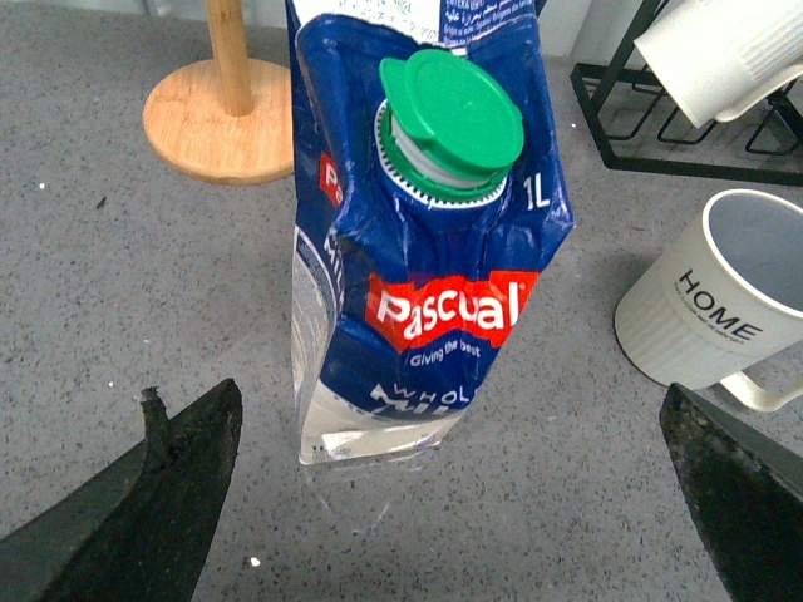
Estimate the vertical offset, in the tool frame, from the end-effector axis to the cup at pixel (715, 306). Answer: 5.5 centimeters down
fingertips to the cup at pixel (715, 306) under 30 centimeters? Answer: yes
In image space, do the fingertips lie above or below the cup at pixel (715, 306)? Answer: below
